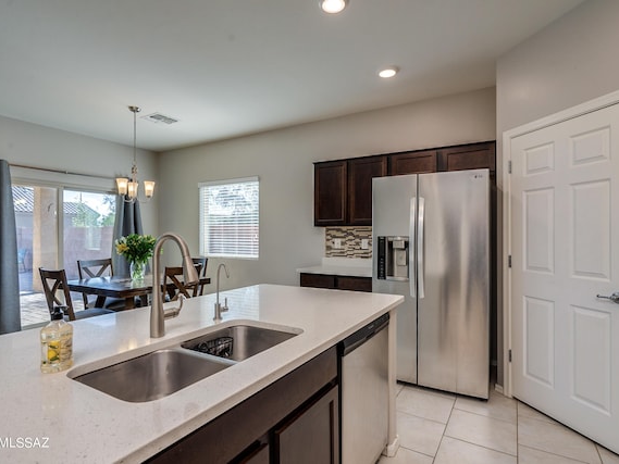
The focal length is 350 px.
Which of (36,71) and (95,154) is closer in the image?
(36,71)

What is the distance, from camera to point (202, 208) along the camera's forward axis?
5.60 metres

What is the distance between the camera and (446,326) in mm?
2884

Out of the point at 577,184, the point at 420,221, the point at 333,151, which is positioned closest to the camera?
the point at 577,184

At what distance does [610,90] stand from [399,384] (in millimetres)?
2630

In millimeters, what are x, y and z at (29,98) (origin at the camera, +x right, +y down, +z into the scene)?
(-2926, -1399, 3571)

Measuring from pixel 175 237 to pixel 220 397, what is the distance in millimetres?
674

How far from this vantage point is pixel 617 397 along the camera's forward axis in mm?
2106

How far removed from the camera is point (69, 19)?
229 cm

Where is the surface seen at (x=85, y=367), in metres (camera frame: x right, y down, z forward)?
(-0.70, 0.42, 1.07)

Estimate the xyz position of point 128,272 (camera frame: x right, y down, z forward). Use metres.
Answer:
(-2.76, 0.61, 5.24)

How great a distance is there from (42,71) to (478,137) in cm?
408

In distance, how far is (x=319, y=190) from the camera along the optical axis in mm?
4124

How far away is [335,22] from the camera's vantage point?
2.41 metres

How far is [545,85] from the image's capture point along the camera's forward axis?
8.48 ft

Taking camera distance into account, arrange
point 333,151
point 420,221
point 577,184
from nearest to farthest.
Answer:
point 577,184, point 420,221, point 333,151

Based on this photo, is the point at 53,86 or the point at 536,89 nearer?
the point at 536,89

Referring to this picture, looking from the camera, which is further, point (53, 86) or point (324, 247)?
point (324, 247)

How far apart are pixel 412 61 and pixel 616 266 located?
209 cm

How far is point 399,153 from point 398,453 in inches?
104

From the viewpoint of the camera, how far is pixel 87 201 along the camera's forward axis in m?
5.02

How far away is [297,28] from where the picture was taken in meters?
2.48

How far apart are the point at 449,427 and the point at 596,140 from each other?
2116 millimetres
